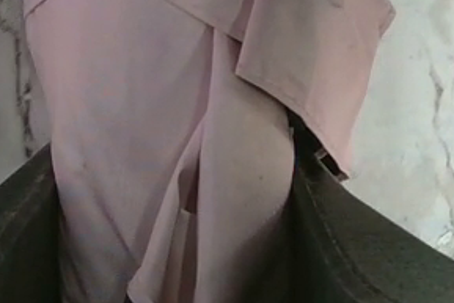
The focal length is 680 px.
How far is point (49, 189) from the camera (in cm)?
11.4
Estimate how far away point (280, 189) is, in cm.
10.8
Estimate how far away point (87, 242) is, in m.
0.111
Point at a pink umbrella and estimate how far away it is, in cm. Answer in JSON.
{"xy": [211, 14], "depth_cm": 10.5}
